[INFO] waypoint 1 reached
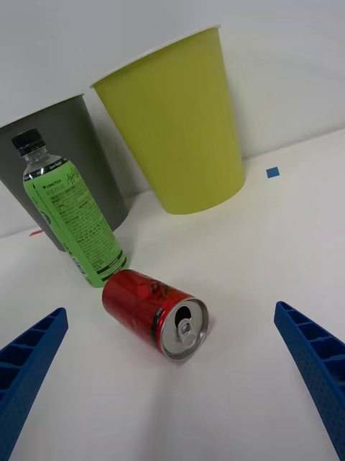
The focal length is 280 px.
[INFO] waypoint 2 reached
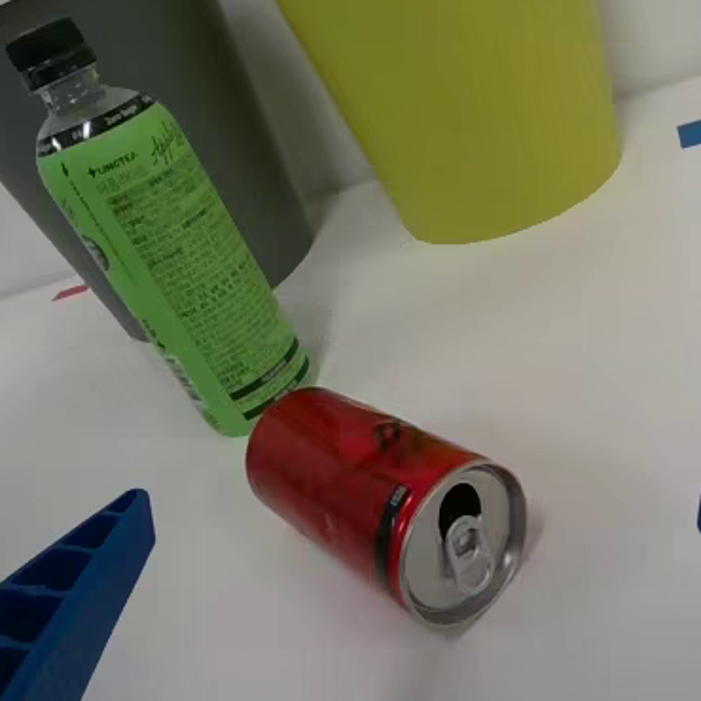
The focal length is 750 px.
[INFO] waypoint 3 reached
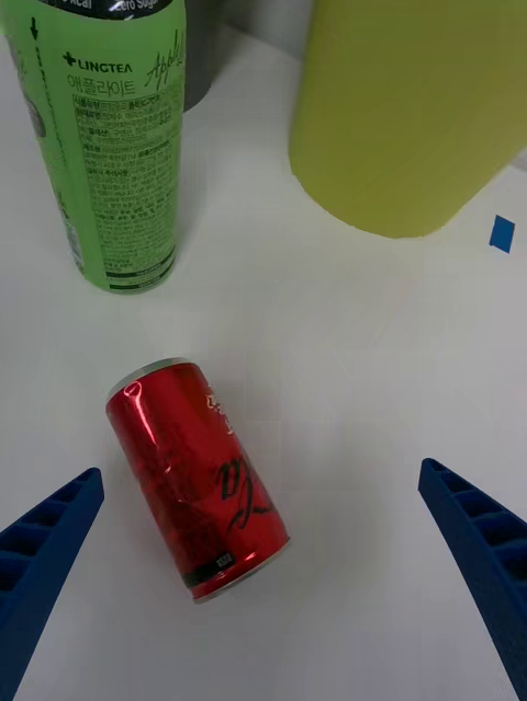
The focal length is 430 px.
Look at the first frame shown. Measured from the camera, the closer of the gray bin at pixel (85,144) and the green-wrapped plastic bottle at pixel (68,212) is the green-wrapped plastic bottle.
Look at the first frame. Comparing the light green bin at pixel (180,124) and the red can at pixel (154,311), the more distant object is the light green bin.
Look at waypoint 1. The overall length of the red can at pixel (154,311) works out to 0.110 m.
